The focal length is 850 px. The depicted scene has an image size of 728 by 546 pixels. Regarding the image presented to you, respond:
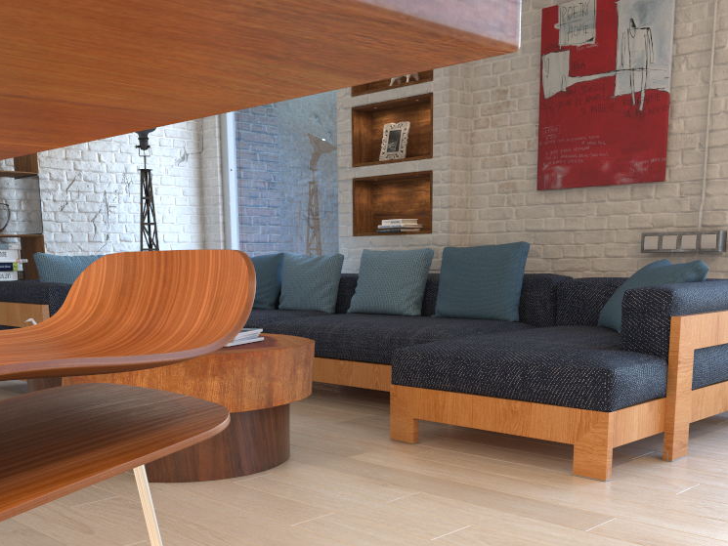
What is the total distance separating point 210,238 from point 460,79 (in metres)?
2.81

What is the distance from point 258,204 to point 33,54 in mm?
6567

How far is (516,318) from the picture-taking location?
437 centimetres

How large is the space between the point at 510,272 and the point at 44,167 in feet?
12.0

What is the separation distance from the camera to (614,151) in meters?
4.62

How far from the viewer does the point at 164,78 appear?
45 cm

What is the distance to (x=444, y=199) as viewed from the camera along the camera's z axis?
523 centimetres

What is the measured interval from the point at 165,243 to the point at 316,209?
1394 mm

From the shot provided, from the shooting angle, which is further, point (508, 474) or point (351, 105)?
point (351, 105)

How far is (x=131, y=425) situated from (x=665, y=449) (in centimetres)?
272

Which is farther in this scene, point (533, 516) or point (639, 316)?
point (639, 316)

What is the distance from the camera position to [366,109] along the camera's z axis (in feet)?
18.9

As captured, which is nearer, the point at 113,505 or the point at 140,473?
the point at 140,473

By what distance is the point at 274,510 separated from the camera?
2.51 meters

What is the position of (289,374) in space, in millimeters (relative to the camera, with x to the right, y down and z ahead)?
(-264, 358, 3008)

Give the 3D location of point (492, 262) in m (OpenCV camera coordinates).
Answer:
(0.66, -0.05, 4.49)

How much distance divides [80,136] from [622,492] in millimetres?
2424

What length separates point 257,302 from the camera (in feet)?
19.0

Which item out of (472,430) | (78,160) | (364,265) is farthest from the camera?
(78,160)

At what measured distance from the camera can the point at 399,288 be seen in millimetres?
4893

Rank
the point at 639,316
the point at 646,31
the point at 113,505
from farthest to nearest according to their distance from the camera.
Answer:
the point at 646,31, the point at 639,316, the point at 113,505

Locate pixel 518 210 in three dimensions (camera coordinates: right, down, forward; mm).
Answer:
(892, -350, 5074)

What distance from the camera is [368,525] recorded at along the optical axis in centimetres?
235
